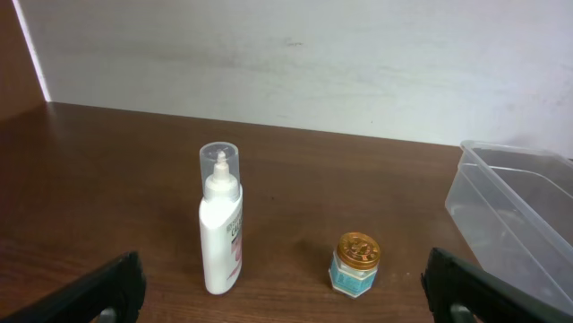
Q1. Determine the physical width of the small gold-lidded jar at 353,270.
A1. The span of the small gold-lidded jar at 353,270 from edge to edge is 4.1 cm.

Q2. The small gold-lidded jar at 353,270 length?
A2. The longest side of the small gold-lidded jar at 353,270 is approximately 6.0 cm.

Q3. How much jaw opening does the white bottle at 221,202 require?
A3. A grasp on the white bottle at 221,202 requires a jaw opening of about 3.6 cm.

Q4. how far the small gold-lidded jar at 353,270 from the container at 510,196
A4. The segment joining the small gold-lidded jar at 353,270 and the container at 510,196 has a length of 18.3 cm.

Q5. In this picture, how far from the camera is the white bottle at 221,202?
A5. Seen from the camera, the white bottle at 221,202 lies at a depth of 22.6 cm.

